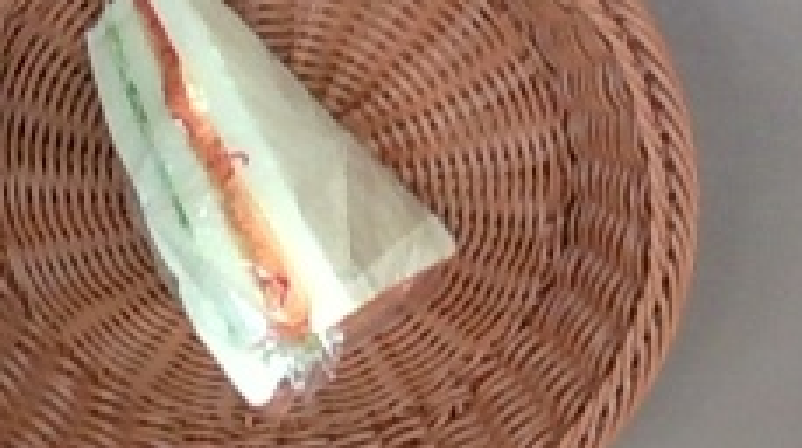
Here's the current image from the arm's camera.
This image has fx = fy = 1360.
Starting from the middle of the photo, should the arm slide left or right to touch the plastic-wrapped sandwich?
Left.
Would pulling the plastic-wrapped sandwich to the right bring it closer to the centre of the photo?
Yes.
